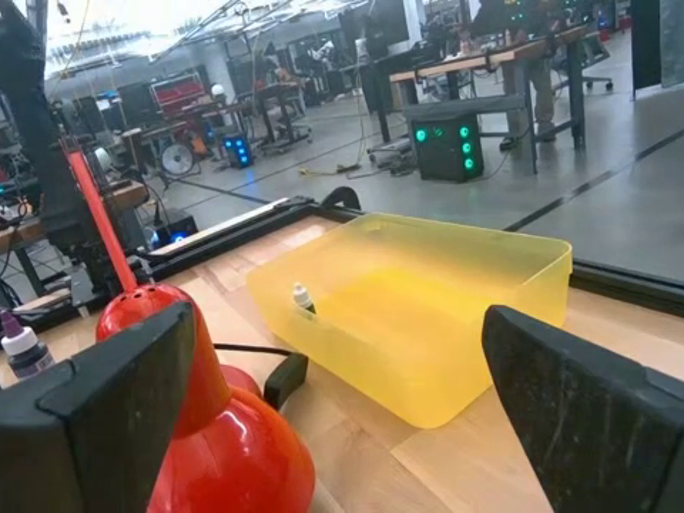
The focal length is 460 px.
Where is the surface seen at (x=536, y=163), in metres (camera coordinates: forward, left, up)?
(3.320, -1.331, 0.644)

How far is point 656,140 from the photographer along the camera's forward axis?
123.83 inches

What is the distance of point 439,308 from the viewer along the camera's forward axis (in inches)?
18.21

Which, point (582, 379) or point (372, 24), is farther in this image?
point (372, 24)

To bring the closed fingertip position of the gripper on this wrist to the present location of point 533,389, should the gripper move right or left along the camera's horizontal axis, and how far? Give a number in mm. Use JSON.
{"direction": "right", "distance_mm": 36}

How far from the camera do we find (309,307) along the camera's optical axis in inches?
18.66

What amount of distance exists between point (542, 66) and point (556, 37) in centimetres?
25.8

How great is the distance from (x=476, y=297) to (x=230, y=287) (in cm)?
34.3

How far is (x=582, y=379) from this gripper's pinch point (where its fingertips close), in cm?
5.0

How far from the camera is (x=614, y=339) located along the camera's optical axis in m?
0.362

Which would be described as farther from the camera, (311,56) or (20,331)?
(311,56)

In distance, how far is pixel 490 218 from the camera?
2.624 metres

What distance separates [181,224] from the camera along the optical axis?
2.721m

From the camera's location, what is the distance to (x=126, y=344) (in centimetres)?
7.6

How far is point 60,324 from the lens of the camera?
654mm

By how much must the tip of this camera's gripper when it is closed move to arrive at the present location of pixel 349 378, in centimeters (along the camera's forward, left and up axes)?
(26.8, -0.5, -8.0)

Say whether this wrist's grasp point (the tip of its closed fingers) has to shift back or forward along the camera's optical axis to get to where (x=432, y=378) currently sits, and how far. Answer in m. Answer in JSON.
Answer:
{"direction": "forward", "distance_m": 0.195}

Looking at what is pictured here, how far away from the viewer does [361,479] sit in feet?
0.968

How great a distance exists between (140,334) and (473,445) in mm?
272

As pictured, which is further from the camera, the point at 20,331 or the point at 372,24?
the point at 372,24

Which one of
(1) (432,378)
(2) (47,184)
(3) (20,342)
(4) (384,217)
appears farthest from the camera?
(2) (47,184)

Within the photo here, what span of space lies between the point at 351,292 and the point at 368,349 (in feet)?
0.697

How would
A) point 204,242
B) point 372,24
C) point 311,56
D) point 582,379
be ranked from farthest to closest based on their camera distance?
point 311,56
point 372,24
point 204,242
point 582,379

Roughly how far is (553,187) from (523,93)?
0.914m

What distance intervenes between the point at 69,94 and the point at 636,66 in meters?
4.627

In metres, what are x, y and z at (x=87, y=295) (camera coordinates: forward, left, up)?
(0.662, 0.384, -0.059)

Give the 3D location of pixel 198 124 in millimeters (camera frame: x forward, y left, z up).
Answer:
(4230, 1347, 1236)
